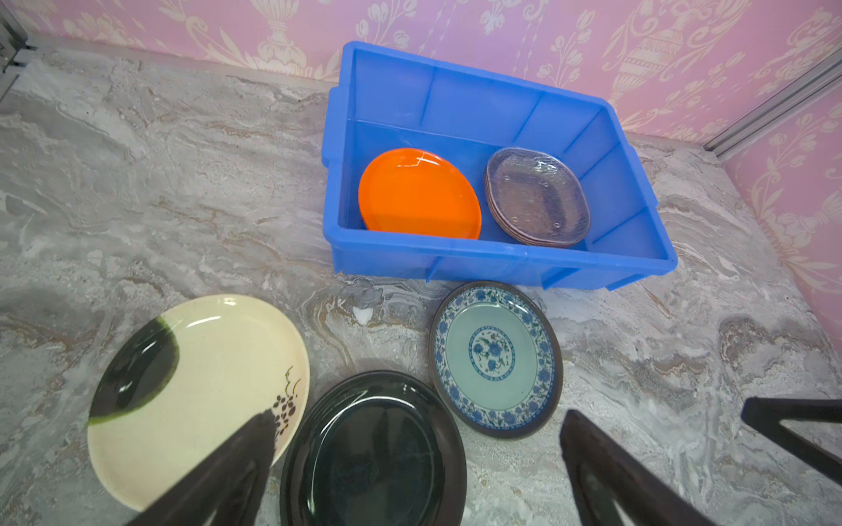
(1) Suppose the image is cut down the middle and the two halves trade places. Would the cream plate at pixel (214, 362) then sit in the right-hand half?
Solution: yes
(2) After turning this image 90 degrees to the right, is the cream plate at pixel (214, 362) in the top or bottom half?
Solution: top
